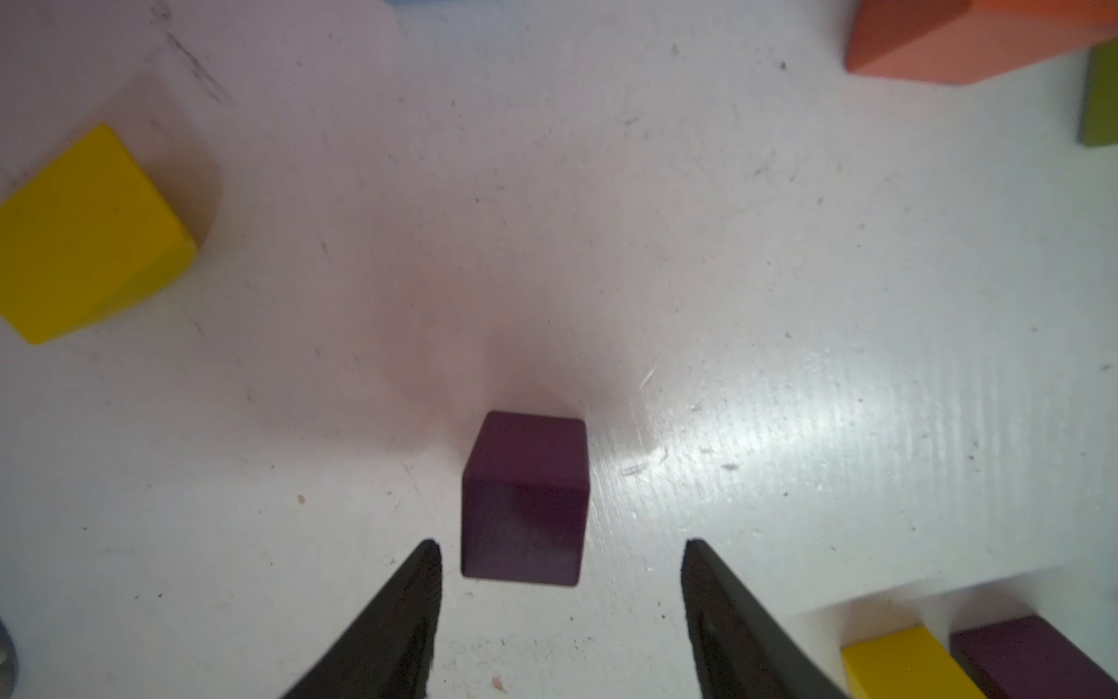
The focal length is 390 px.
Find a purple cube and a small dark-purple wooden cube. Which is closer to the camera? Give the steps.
Purple cube: pixel (1019, 659), depth ~ 12.3 cm
Small dark-purple wooden cube: pixel (526, 479), depth ~ 8.7 cm
Compare the depths: 8.7 < 12.3
Closer: small dark-purple wooden cube
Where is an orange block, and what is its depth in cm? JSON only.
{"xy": [956, 42], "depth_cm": 7.0}
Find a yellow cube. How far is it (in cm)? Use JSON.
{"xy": [902, 663], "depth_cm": 12.6}
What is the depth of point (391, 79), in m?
0.09
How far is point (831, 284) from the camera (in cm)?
10.1
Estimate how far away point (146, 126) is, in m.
0.09
